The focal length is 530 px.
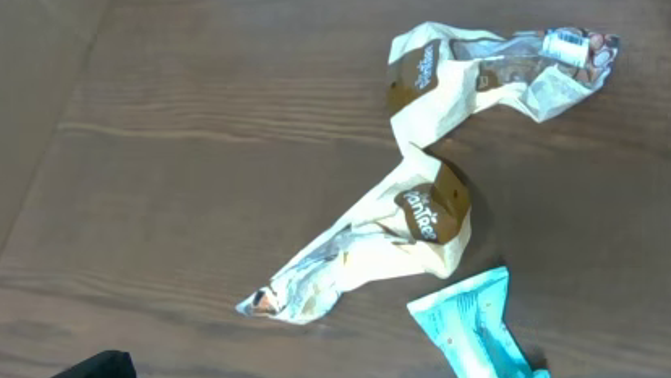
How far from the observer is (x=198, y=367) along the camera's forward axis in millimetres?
494

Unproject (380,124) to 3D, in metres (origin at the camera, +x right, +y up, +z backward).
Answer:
(0.046, 0.065, -0.532)

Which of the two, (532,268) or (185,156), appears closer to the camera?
(532,268)

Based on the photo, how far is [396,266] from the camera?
440mm

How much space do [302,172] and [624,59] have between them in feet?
1.081

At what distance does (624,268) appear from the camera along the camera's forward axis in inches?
15.83

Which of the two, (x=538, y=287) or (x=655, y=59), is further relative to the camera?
(x=655, y=59)

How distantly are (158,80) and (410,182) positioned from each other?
1.181ft

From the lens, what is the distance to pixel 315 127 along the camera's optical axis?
556mm

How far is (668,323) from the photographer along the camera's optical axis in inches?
14.86

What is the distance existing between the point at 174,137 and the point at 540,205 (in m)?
0.404

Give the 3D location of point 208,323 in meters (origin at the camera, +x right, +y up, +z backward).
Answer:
(-0.119, -0.127, -0.509)

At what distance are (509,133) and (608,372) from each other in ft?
0.726

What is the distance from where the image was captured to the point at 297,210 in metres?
0.524

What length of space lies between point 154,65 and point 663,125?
22.38 inches

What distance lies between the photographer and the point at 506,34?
20.65 inches

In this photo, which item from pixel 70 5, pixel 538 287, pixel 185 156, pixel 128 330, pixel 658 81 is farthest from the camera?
pixel 70 5

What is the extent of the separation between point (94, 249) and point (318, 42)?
1.084 ft

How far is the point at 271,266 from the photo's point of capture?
51.0cm

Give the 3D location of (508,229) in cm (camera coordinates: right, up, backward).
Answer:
(15.1, -3.5, -44.6)

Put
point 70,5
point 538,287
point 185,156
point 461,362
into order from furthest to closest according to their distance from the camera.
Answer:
point 70,5 > point 185,156 > point 538,287 > point 461,362

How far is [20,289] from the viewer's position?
1.972 feet

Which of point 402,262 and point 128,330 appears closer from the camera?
point 402,262
